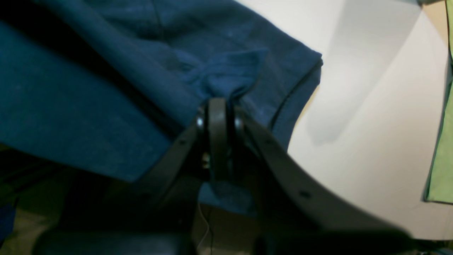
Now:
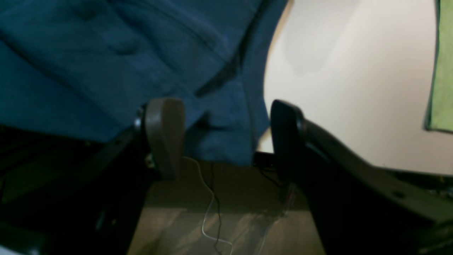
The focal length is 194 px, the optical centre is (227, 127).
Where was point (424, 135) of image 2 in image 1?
[421, 205]
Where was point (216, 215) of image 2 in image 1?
[208, 249]
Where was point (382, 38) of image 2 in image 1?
[388, 119]
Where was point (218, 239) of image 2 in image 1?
out of view
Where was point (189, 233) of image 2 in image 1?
out of view
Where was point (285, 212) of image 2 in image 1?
out of view
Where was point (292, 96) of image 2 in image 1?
[309, 162]
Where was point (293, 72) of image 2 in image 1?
[312, 142]
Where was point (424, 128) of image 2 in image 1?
[422, 200]
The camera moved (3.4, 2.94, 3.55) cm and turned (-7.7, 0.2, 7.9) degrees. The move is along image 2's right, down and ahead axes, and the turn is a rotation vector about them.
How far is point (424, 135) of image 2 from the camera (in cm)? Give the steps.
Same point in image 1: (421, 205)
Lens distortion: too large to triangulate
Depth ≈ 29.3 cm
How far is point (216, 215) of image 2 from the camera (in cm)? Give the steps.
Same point in image 1: (208, 249)
Lens distortion: small
Without the rotation = (208, 249) rotated by (7.7, -0.2, -7.9) degrees = (223, 217)
Disparity in x = 223 - 216 = 7 px, too small to triangulate
Depth ≈ 103.5 cm
